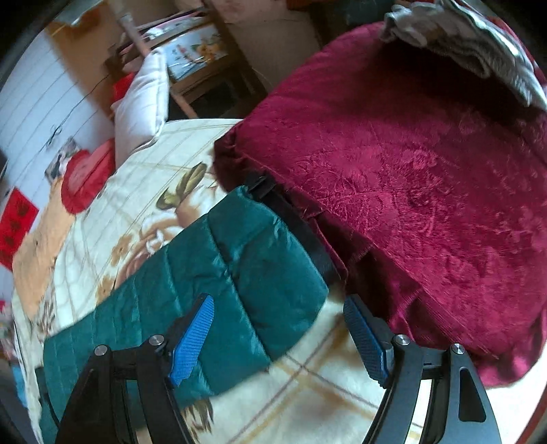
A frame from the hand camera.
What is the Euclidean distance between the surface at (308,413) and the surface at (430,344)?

Approx. 8.3 cm

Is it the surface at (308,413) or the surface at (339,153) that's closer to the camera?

The surface at (308,413)

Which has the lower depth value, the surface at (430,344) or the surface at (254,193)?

The surface at (430,344)

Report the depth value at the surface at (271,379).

Approx. 11.5 cm

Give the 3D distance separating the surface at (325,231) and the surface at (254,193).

Approx. 5.7 cm

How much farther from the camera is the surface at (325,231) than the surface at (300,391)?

Approx. 3.4 cm

